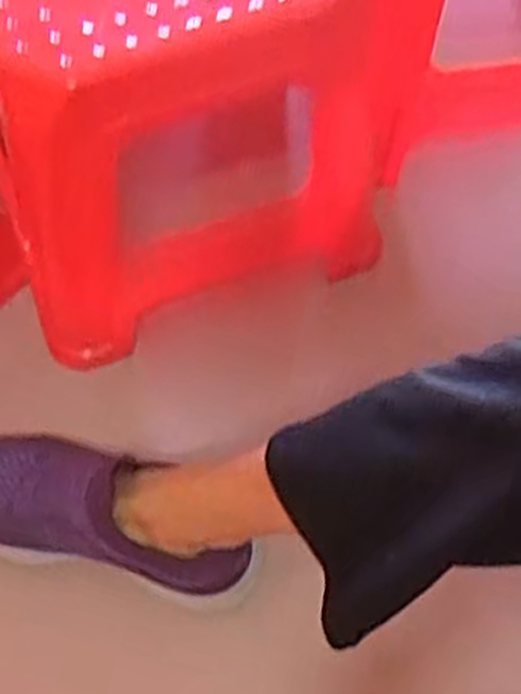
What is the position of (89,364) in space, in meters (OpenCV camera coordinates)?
(-0.144, 0.016, 0.782)

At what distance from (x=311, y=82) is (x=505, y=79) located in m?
0.23

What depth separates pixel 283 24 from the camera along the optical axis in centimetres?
60.9

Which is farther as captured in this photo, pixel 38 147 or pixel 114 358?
pixel 114 358

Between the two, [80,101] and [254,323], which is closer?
[80,101]

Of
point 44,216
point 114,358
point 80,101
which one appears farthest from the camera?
point 114,358

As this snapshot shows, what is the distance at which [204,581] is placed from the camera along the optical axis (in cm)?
62.9

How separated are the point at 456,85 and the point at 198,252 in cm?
26.2

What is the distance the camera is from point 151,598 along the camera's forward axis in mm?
659

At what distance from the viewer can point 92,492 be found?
23.91 inches

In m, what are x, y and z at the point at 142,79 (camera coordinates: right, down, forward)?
(-0.074, -0.166, 0.598)

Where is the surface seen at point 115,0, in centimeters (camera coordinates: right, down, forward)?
(-9.0, -21.3, 59.8)

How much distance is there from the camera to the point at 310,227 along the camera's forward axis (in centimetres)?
75.1

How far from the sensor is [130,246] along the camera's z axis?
0.71 meters

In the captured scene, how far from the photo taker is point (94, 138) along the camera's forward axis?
2.063 ft

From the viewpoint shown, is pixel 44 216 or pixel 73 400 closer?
pixel 44 216

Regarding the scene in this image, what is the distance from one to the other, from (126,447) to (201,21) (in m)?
0.35

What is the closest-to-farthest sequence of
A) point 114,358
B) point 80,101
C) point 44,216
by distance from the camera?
point 80,101
point 44,216
point 114,358

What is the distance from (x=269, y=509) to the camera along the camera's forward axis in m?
0.54

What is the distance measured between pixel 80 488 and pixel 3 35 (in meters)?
0.29

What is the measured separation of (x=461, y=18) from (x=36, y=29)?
522mm

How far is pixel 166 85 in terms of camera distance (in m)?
0.61

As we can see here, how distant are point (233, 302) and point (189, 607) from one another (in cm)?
26.2
